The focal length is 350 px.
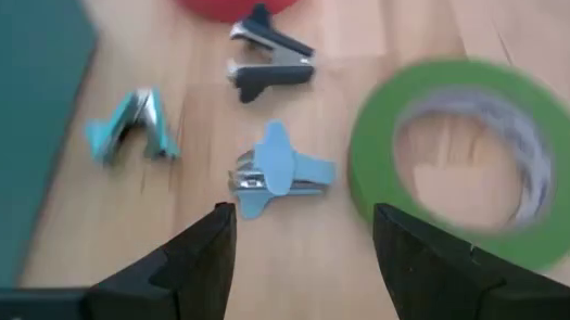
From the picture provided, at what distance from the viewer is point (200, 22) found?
0.251m

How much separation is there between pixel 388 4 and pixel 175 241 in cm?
23.9

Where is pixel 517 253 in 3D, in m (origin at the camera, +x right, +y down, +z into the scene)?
(0.107, 0.043, 0.163)

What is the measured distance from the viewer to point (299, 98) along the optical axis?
225mm

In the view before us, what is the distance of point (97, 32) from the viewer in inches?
9.52

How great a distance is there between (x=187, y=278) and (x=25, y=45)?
0.576 ft

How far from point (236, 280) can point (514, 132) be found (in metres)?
0.175

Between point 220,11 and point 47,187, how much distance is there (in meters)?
0.157

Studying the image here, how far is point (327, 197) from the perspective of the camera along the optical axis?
0.655 ft

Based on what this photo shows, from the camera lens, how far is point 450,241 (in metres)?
0.078

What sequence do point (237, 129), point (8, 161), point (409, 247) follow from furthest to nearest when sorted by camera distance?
1. point (237, 129)
2. point (8, 161)
3. point (409, 247)

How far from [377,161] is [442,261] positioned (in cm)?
11.3

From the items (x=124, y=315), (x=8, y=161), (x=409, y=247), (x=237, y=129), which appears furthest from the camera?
(x=237, y=129)

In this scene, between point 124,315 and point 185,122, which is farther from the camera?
point 185,122

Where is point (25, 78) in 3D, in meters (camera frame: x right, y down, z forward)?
(-0.132, -0.042, 0.174)

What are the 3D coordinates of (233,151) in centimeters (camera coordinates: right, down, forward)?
(-3.1, -0.5, 21.2)

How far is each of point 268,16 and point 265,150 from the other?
0.322 feet

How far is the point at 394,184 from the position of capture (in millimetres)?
175

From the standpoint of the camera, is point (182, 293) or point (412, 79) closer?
point (182, 293)

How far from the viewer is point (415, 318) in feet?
0.269

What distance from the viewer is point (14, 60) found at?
16.5 centimetres

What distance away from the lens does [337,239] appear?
0.191 meters

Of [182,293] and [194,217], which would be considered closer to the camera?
[182,293]
